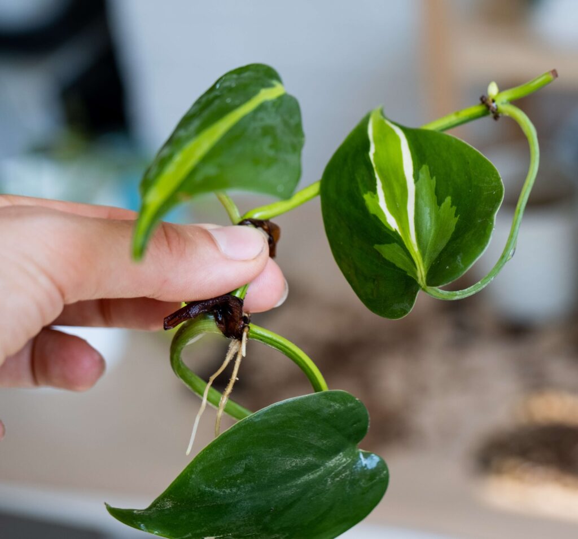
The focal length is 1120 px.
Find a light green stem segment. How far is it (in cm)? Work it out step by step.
Position in the image: (434, 127)
Edges: (244, 217), (556, 74)
Size in pixels = √((556 − 244)² + (217 − 74)²) = 343 px
Actual size ≈ 10.8 cm
Depth = focal length × actual size ÷ size in pixels = 1120 × 10.8 ÷ 343 = 35.3 cm
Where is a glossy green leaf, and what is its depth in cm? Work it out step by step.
Position in the image: (406, 211)
Edges: (380, 314), (428, 131)
Size in pixels = √((428 − 380)² + (314 − 131)²) = 189 px
Actual size ≈ 5.6 cm
Depth = focal length × actual size ÷ size in pixels = 1120 × 5.6 ÷ 189 = 33.2 cm
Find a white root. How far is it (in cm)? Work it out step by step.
Position in the image: (205, 394)
Edges: (187, 454), (235, 340)
Size in pixels = √((235 − 187)² + (454 − 340)²) = 124 px
Actual size ≈ 3.7 cm
Depth = focal length × actual size ÷ size in pixels = 1120 × 3.7 ÷ 124 = 33.4 cm
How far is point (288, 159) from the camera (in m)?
0.293
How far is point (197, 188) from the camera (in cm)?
26.6
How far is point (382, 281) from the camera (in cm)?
33.7
